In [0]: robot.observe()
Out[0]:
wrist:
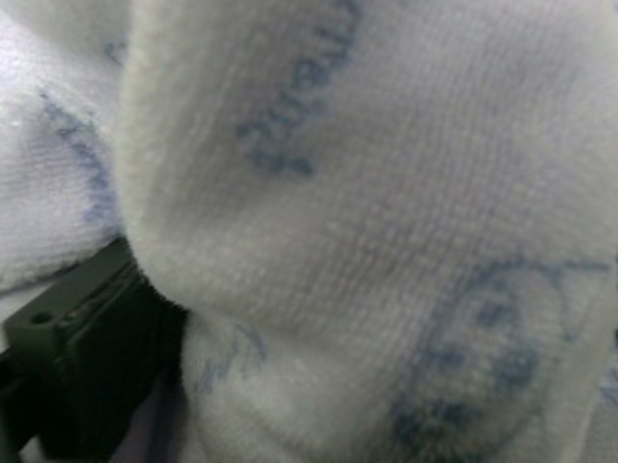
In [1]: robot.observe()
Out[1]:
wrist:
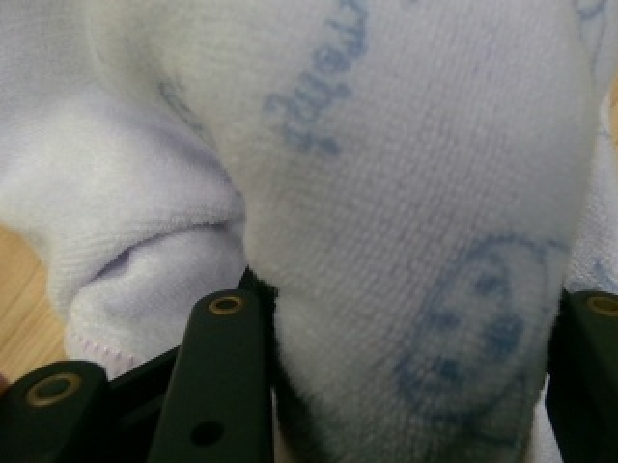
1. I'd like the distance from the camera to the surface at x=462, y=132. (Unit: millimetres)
60 millimeters from the camera.
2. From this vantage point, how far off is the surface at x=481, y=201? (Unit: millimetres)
Roughly 61 millimeters from the viewpoint.
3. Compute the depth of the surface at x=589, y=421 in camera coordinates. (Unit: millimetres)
Depth: 60 millimeters.
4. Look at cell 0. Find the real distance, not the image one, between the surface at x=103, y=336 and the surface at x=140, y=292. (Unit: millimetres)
It's about 10 millimeters.
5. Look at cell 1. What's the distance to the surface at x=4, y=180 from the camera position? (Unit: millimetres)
110 millimeters.
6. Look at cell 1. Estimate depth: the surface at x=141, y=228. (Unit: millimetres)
I'd estimate 102 millimeters.
